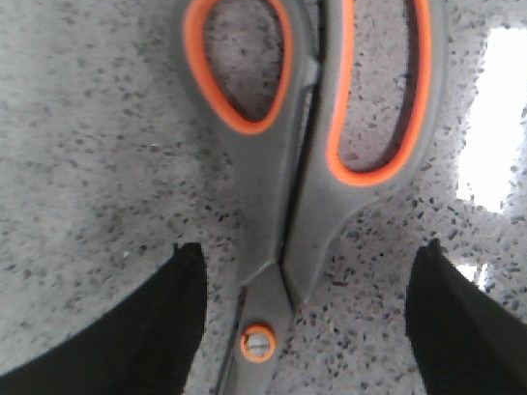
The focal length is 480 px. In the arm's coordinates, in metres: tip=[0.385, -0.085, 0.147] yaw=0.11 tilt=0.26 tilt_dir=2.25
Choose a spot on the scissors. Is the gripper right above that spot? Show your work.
Scissors: pixel (300, 196)
Spot straight below the gripper: (317, 249)
Gap right in the image ≈ -0.005 m
Gap up in the image ≈ 0.016 m
Image right, in the arm's axes = (cos(yaw), sin(yaw)) = (cos(0.11), sin(0.11)) = (0.994, 0.110)
Image up, in the arm's axes = (-sin(yaw), cos(yaw)) = (-0.110, 0.994)
Move = gap right * image right + gap up * image up = -0.005 * (0.994, 0.110) + 0.016 * (-0.110, 0.994) = (-0.007, 0.015) m
Target = tip + move = (0.385, -0.085) + (-0.007, 0.015) = (0.378, -0.070) m
Distance to move = sqrt((-0.007)^2 + 0.015^2) = 0.017 m
Lined up (within 0.02 m)? 0.017 < 0.02, so yes
